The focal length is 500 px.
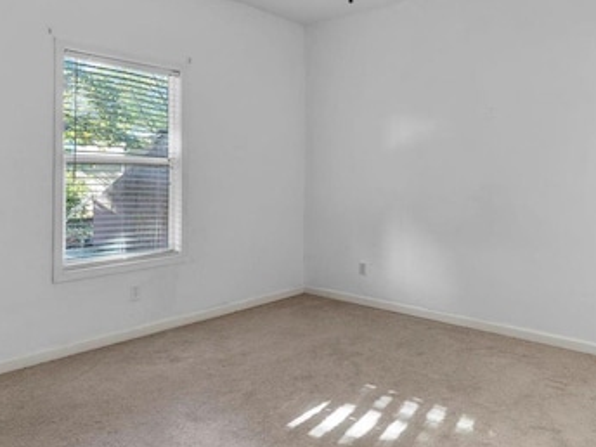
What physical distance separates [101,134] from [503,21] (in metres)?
3.15

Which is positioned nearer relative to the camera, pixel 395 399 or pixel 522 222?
pixel 395 399

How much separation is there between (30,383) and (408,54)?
3659 millimetres

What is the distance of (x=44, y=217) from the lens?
3.46m

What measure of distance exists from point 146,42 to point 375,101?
2038 millimetres

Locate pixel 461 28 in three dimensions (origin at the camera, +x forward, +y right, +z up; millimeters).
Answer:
(3865, 1358, 1613)

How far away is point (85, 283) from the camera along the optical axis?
12.2ft

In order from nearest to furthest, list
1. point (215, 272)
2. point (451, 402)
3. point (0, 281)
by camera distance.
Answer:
1. point (451, 402)
2. point (0, 281)
3. point (215, 272)

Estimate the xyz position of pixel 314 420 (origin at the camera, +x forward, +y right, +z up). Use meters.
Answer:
(2.64, 0.10, -0.97)

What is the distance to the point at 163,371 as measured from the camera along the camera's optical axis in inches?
132

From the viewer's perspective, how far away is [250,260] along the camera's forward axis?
480cm

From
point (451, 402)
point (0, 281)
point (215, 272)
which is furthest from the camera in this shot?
point (215, 272)

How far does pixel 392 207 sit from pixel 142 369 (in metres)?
2.39

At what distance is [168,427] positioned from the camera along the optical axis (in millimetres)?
2635

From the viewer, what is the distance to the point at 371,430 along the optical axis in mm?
2505

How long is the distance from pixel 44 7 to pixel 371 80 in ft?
8.75

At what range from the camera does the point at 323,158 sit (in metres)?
5.05

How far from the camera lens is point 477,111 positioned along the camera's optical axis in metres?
3.85

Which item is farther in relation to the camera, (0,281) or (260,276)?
(260,276)

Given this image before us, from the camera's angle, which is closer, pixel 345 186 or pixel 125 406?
pixel 125 406

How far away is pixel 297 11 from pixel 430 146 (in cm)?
185

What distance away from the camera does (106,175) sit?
149 inches

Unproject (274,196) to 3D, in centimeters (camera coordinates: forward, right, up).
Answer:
(496, -21, 28)
